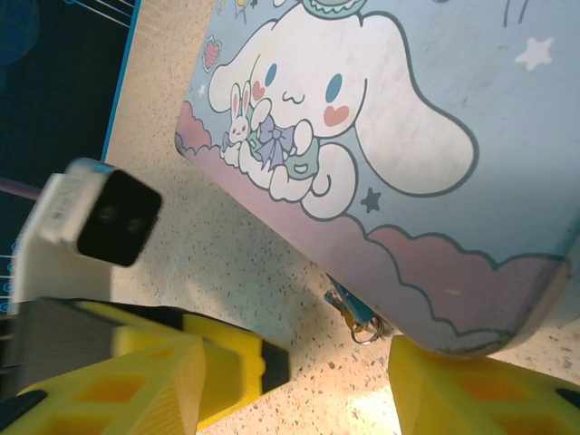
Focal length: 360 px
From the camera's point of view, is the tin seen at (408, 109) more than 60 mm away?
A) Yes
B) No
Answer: A)
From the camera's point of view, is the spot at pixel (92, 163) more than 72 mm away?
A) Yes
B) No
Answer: A)
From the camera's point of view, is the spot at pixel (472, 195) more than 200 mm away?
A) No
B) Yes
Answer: A)
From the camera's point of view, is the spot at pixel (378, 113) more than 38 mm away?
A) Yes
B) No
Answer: A)
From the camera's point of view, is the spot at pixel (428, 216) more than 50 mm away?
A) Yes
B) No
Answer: A)
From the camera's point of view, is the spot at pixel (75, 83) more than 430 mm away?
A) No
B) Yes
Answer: B)
